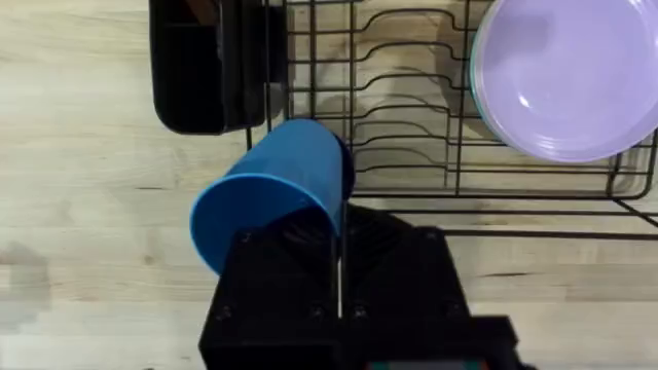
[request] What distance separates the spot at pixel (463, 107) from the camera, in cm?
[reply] ~38.2 centimetres
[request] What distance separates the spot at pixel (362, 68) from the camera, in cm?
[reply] ~38.1 centimetres
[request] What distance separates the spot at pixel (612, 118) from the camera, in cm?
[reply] ~33.3 centimetres
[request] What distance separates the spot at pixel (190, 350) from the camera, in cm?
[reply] ~45.3 centimetres
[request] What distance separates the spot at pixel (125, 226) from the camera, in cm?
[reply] ~42.5 centimetres
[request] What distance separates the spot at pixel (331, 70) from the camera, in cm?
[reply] ~38.2 centimetres
